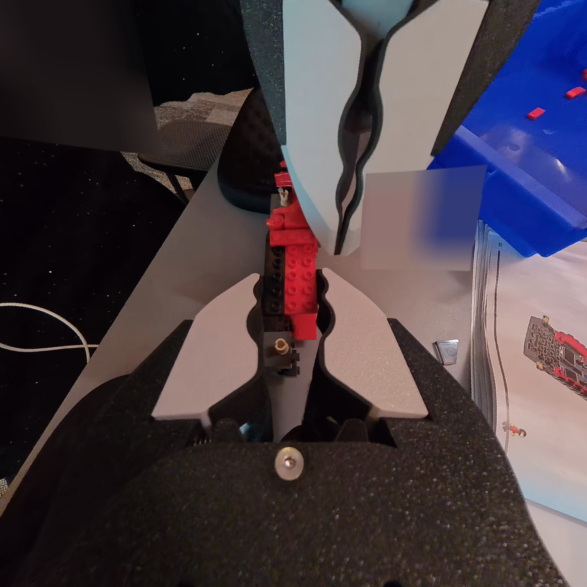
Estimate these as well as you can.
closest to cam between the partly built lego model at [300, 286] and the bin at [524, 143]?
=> The partly built lego model is in front.
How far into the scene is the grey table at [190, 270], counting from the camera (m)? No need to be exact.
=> I'd estimate 0.20 m.
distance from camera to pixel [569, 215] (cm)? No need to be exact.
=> 14 cm.
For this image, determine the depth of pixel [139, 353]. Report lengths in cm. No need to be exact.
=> 17 cm from the camera.
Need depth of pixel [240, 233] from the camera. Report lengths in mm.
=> Pixel [240, 233] sits about 215 mm away.
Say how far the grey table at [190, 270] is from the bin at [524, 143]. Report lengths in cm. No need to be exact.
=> Straight line: 34 cm.
